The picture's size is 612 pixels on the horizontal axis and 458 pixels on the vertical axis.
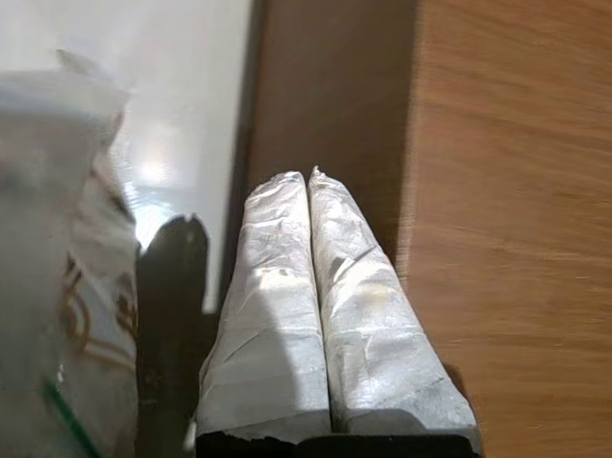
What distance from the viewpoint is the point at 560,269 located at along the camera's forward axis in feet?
0.397

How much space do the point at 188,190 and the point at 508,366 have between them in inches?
6.24

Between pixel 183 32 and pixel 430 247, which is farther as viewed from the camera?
pixel 183 32

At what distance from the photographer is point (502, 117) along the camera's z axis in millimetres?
115

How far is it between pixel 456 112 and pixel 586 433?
0.255 feet

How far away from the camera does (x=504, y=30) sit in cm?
12.1

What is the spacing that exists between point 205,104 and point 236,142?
0.023 m

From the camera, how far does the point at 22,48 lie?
0.210 metres

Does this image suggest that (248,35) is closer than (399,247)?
No

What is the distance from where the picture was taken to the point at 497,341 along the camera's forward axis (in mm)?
115

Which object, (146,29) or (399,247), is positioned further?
(146,29)

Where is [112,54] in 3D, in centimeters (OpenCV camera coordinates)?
(-8.8, -7.9, 22.3)

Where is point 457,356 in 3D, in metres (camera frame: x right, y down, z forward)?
(0.032, 0.027, 0.112)

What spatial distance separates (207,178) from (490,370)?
6.19 inches

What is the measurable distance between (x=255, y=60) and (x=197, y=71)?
0.030m

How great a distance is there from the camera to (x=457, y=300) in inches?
4.42

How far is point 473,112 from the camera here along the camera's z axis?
0.371ft

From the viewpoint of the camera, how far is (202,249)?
0.230 metres

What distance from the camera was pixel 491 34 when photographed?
119mm

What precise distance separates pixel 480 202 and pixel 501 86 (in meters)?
0.027

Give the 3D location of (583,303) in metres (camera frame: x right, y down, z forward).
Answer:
(0.063, 0.017, 0.122)
